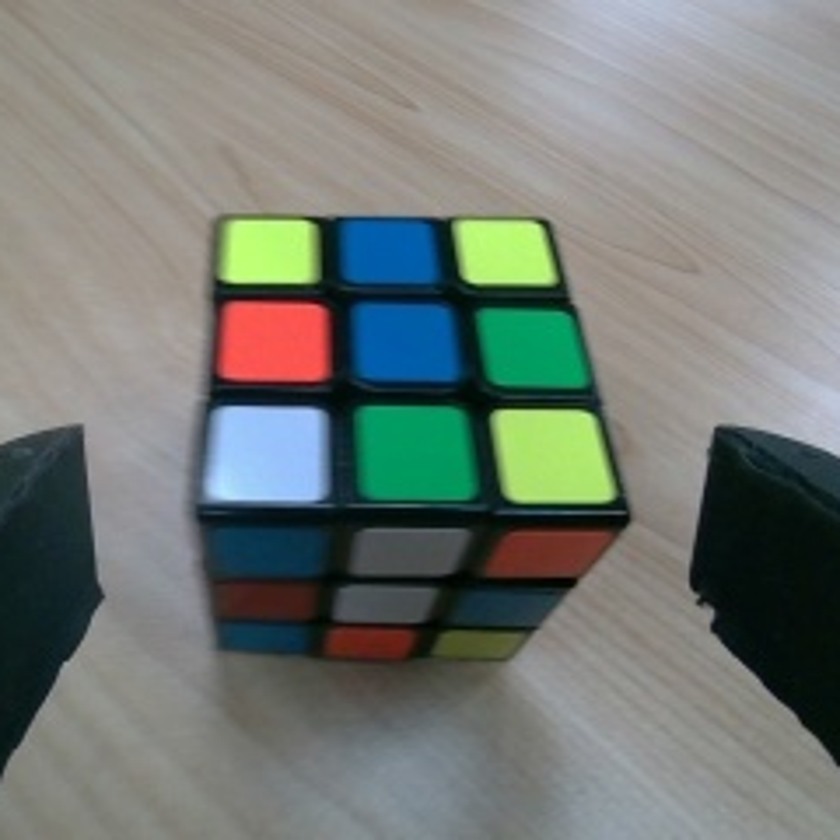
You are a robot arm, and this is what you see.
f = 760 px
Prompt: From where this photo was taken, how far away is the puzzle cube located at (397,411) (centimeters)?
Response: 9 centimeters.

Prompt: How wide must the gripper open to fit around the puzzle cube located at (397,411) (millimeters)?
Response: 51 millimeters.

